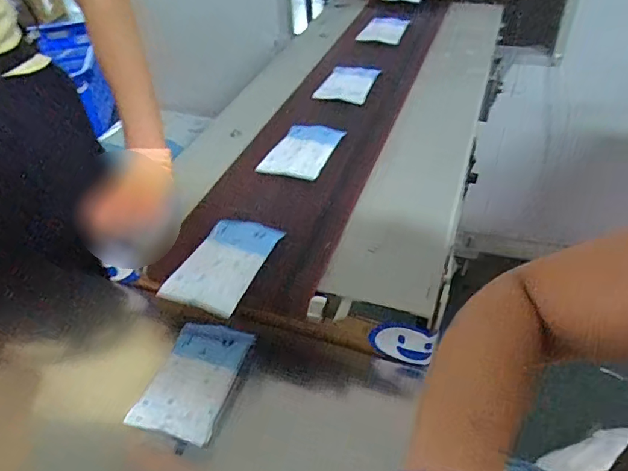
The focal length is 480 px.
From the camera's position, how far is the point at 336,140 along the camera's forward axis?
0.719 metres

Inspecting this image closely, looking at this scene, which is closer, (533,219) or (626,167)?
(626,167)

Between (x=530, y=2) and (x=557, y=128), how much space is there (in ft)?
1.113

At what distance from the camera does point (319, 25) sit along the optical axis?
1.074 metres

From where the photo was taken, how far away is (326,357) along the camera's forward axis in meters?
0.589

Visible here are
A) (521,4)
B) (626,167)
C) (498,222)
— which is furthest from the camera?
(498,222)

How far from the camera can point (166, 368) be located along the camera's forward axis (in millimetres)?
519

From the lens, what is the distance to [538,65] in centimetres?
123.9

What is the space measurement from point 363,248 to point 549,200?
119.3 cm

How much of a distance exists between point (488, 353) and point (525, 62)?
1106 millimetres

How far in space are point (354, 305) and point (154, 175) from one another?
1.015ft

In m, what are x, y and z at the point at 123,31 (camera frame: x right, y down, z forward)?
(-0.228, -0.245, 0.580)

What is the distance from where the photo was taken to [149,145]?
65.3 cm

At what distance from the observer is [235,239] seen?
1.874ft

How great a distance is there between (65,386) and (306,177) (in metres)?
0.522

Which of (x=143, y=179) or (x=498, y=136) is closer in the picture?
(x=143, y=179)

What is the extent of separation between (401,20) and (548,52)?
461 millimetres

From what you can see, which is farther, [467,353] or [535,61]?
[535,61]

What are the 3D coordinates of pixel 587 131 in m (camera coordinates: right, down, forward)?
(0.752, -0.286, 1.329)

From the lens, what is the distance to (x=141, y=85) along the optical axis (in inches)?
24.51

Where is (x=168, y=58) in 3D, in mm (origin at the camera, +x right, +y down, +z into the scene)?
(-456, -554, 1513)

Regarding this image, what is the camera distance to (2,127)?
0.591 metres

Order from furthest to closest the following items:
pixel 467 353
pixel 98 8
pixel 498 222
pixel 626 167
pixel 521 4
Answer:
1. pixel 498 222
2. pixel 626 167
3. pixel 521 4
4. pixel 98 8
5. pixel 467 353
